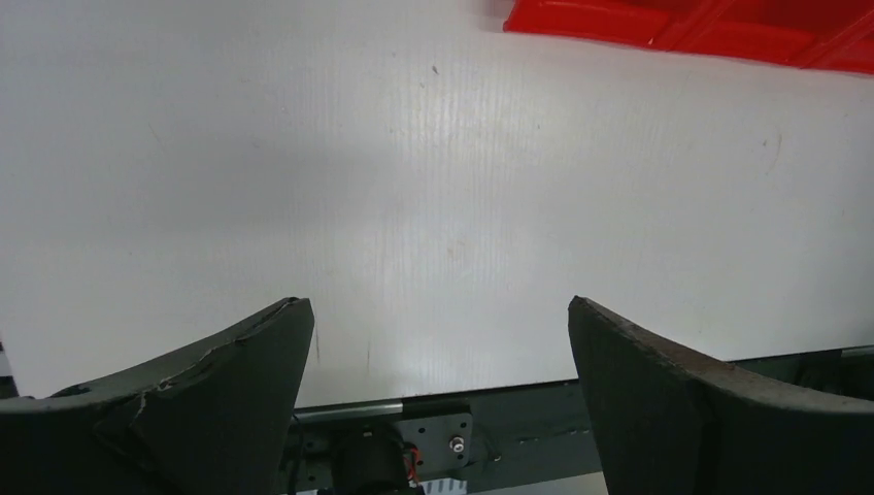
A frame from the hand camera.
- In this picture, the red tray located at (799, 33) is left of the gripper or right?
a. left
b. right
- b
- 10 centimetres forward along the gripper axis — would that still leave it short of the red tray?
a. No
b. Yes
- b
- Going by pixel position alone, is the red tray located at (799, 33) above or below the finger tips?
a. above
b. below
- a
